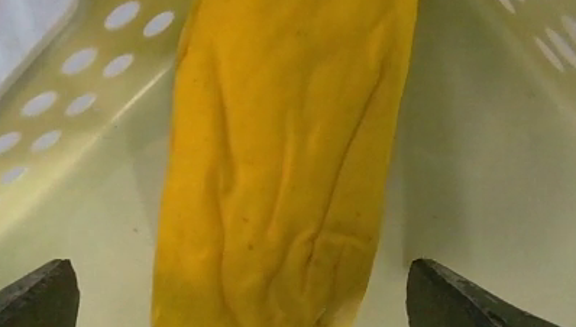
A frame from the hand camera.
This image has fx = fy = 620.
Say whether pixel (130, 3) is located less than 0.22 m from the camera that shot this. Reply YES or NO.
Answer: YES
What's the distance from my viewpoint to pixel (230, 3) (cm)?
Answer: Somewhere near 11.8 cm.
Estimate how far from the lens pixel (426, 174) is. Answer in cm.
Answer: Roughly 15.5 cm from the viewpoint.
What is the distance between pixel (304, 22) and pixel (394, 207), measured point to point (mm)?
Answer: Estimated: 60 mm.
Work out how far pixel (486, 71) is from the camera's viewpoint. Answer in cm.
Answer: Around 14.9 cm.
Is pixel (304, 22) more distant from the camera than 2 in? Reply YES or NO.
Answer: YES
